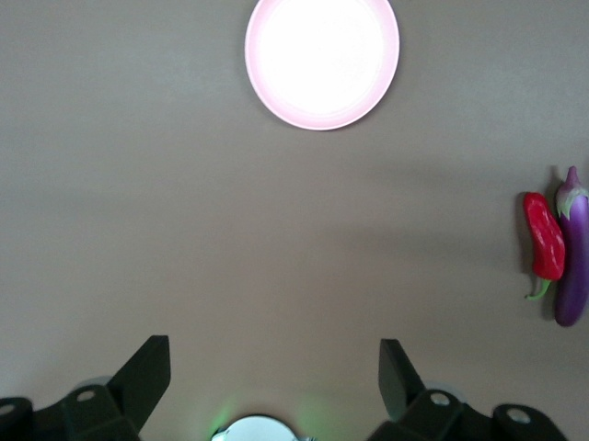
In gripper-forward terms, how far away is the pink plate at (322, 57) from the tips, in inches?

13.2 inches.

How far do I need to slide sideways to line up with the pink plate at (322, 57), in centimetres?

For the pink plate at (322, 57): 4.3 centimetres to the right.

